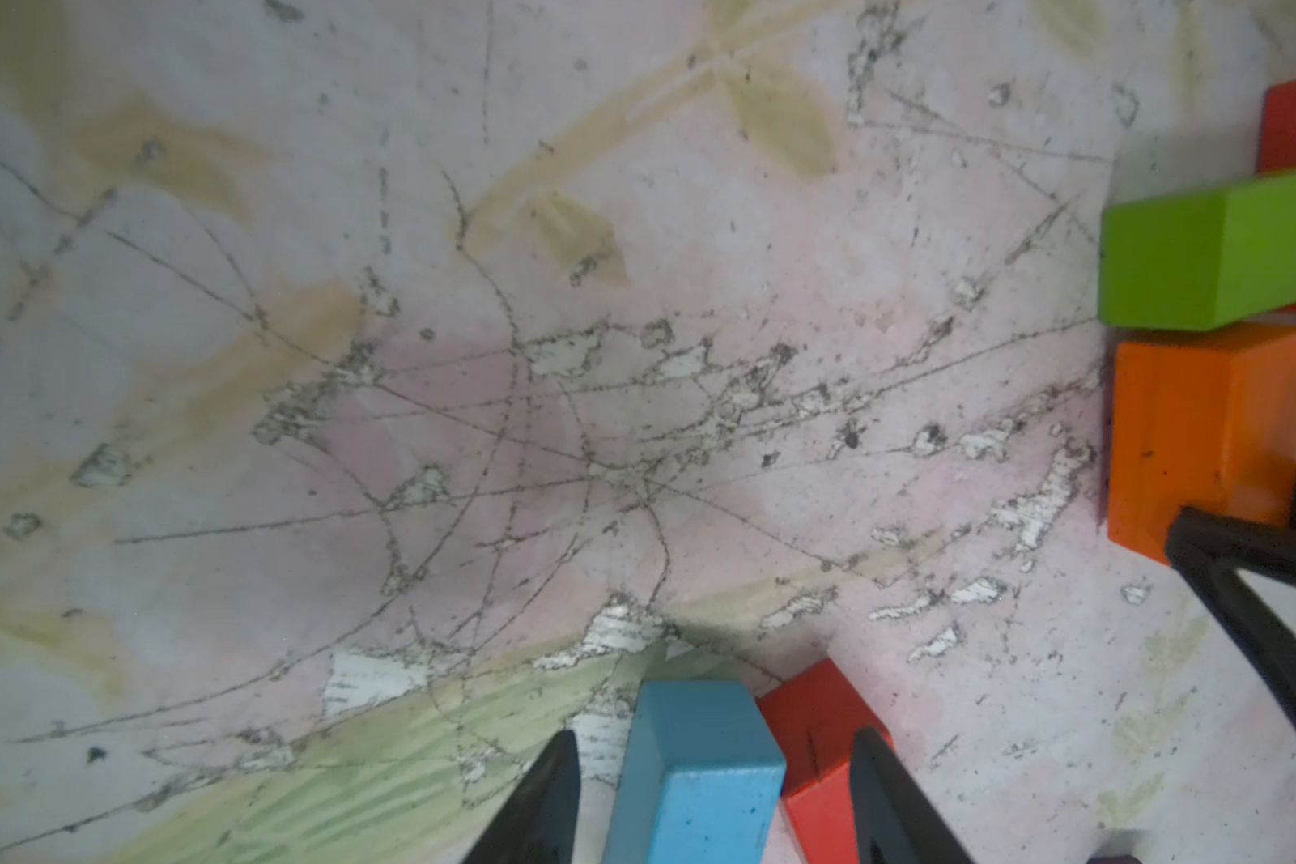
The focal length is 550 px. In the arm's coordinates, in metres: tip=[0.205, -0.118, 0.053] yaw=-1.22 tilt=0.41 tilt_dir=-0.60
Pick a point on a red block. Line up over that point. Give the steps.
Red block: at (816, 737)
Spot straight below the gripper: (658, 633)
Error right in the picture ≈ 0.034 m
Error up in the picture ≈ -0.022 m
Picture right, in the arm's axes = (cos(yaw), sin(yaw)) = (cos(-1.22), sin(-1.22)) = (0.344, -0.939)
Picture up, in the arm's axes = (-sin(yaw), cos(yaw)) = (0.939, 0.344)
Move = error right × picture right + error up × picture up = 0.034 × (0.344, -0.939) + (-0.022) × (0.939, 0.344) = (-0.009, -0.039) m
Target = tip + move = (0.205, -0.118) + (-0.009, -0.039) = (0.196, -0.157) m
Distance to move = √((-0.009)² + (-0.039)²) = 0.040 m
Lined up before the move (within 0.02 m)? 0.040 ≥ 0.02, so no
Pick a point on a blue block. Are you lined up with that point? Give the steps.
Blue block: at (694, 803)
Spot straight below the gripper: (658, 633)
Error right in the picture ≈ 0.000 m
Error up in the picture ≈ -0.022 m
Picture right, in the arm's axes = (cos(yaw), sin(yaw)) = (cos(-1.22), sin(-1.22)) = (0.344, -0.939)
Picture up, in the arm's axes = (-sin(yaw), cos(yaw)) = (0.939, 0.344)
Move = error right × picture right + error up × picture up = 0.000 × (0.344, -0.939) + (-0.022) × (0.939, 0.344) = (-0.021, -0.008) m
Target = tip + move = (0.205, -0.118) + (-0.021, -0.008) = (0.184, -0.126) m
Distance to move = √((-0.021)² + (-0.008)²) = 0.022 m
Lined up (within 0.02 m)? 0.022 ≥ 0.02, so no
